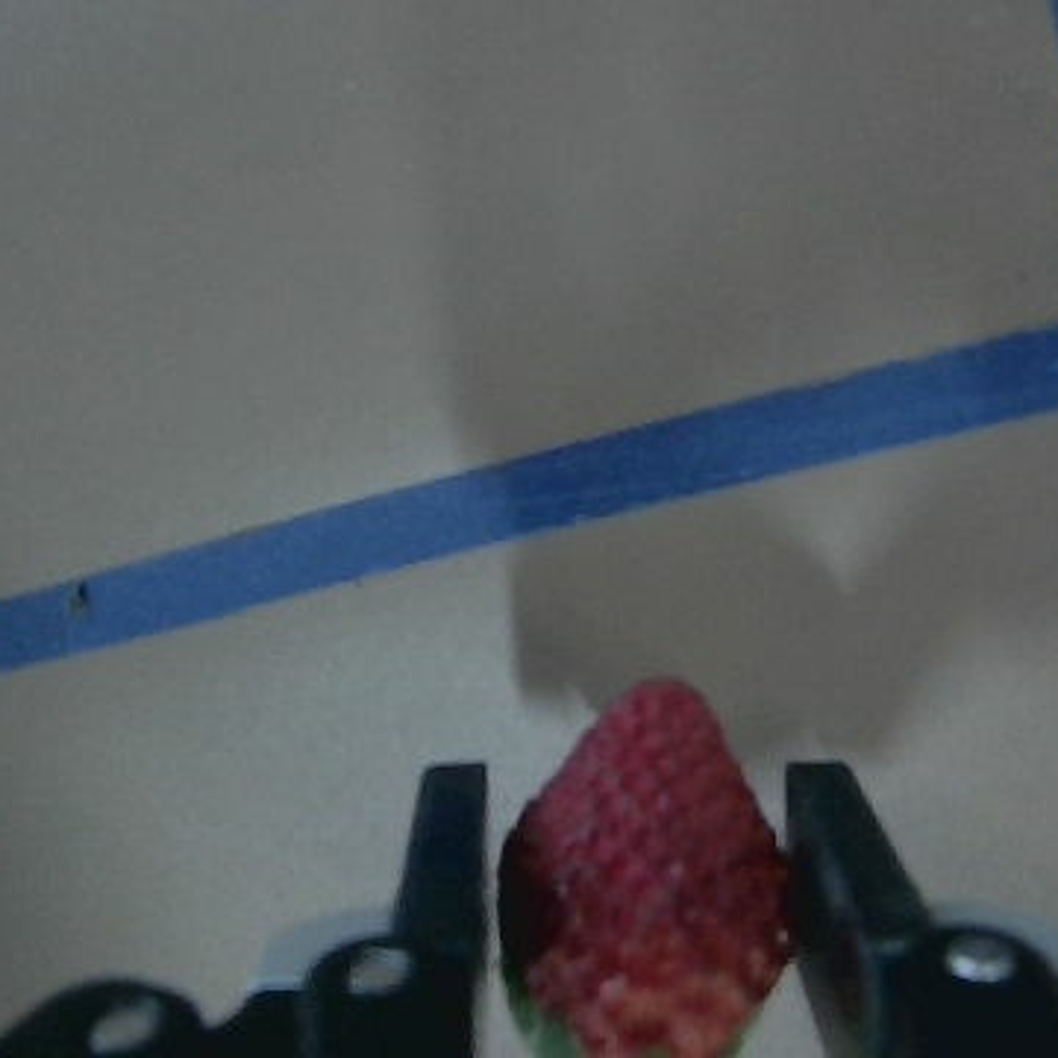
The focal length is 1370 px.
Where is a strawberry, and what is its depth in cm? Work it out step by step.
Location: (642, 868)
Endpoints: (542, 792), (774, 978)
Size in pixels = √((774 − 542)² + (978 − 792)²) = 297 px
True size ≈ 3.0 cm
Depth = focal length × true size / size in pixels = 1370 × 3.0 / 297 = 13.8 cm
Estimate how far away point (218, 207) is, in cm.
16.3
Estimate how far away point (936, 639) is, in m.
0.159
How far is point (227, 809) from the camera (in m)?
0.182
